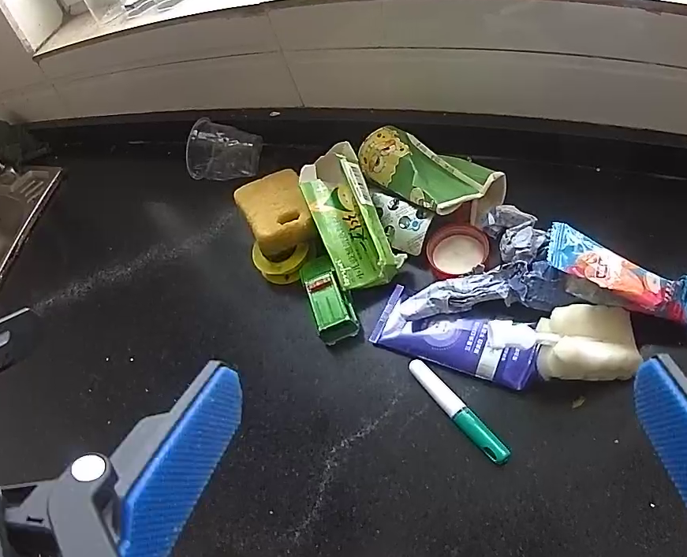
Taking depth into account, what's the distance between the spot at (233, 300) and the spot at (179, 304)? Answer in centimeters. 6.3 centimeters
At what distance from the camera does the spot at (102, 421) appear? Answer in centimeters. 41.9 centimeters
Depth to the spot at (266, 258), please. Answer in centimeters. 42.7 centimeters
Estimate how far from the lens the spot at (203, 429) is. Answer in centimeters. 10.4 centimeters
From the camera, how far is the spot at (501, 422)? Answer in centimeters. 32.1 centimeters
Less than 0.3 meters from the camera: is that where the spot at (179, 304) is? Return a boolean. false
